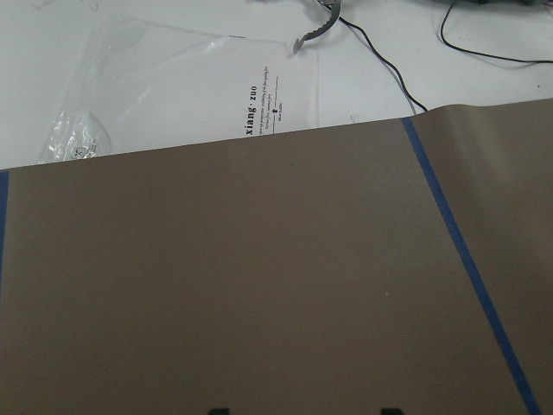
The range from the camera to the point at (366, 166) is 15.7 inches.
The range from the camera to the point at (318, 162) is 15.6 inches.
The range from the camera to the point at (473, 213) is 15.1 inches.
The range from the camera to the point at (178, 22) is 24.4 inches.
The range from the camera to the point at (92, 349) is 12.1 inches.
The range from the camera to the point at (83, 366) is 11.9 inches.
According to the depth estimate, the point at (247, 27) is 24.6 inches from the camera.
